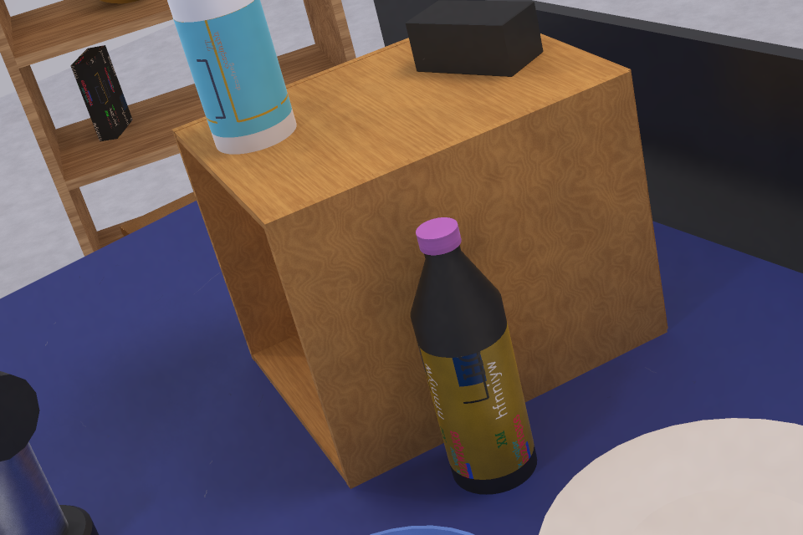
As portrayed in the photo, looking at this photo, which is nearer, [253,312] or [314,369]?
[314,369]

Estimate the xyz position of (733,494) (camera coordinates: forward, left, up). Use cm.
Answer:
(86.4, -23.5, -16.1)

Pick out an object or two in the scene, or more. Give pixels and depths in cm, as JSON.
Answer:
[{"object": "bottle", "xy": [470, 366], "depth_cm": 86.9}]

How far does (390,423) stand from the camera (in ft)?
3.164

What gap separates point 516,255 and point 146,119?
1494mm

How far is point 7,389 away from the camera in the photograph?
869mm

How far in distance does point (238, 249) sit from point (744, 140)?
0.493 m

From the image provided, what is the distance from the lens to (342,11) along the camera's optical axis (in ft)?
7.053

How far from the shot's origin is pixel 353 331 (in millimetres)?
917

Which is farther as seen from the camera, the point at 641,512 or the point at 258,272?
the point at 258,272

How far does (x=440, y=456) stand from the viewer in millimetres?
981

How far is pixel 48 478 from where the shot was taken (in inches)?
42.49

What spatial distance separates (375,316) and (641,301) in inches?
9.78

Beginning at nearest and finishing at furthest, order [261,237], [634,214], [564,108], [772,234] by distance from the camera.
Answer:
[564,108] < [634,214] < [261,237] < [772,234]

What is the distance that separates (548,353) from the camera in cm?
100.8

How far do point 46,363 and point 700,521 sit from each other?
0.709 metres

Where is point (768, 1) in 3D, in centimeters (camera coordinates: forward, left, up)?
(404.3, -121.7, 88.4)

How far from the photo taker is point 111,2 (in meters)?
2.138
